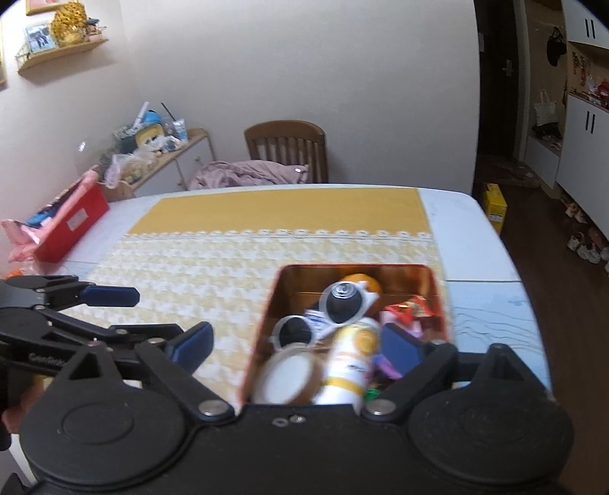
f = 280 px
[request] From the camera, how far is point (410, 46)?
[reply] about 84.6 cm
[request] From the camera, how far is point (294, 313)?
[reply] about 36.4 cm
[request] From the camera, how far is point (361, 146)?
[reply] about 119.6 cm
[request] From the camera, how far is point (292, 195)?
[reply] about 61.3 cm
[request] From the camera, how far is point (342, 105)?
[reply] about 109.1 cm
